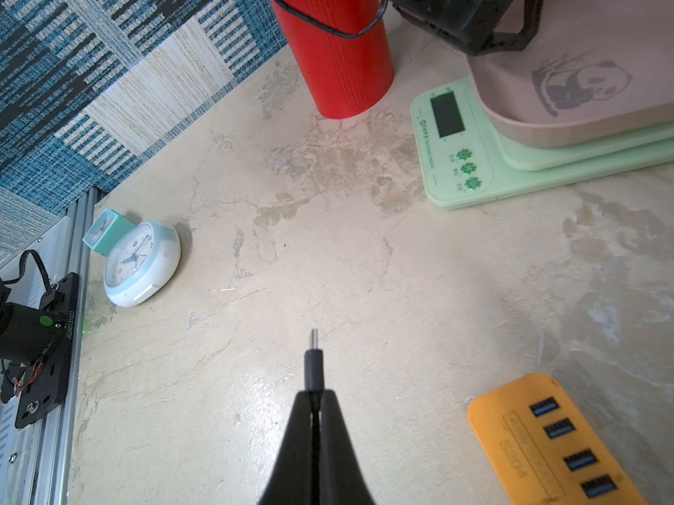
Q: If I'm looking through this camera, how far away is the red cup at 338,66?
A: 30.7 cm
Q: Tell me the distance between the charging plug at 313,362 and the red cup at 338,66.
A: 30.6 cm
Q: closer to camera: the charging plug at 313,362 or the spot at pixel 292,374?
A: The charging plug at 313,362
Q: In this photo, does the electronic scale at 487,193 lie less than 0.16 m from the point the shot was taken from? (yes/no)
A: No
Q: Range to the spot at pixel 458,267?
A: 23.0 cm
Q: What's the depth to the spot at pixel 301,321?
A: 25.8 cm
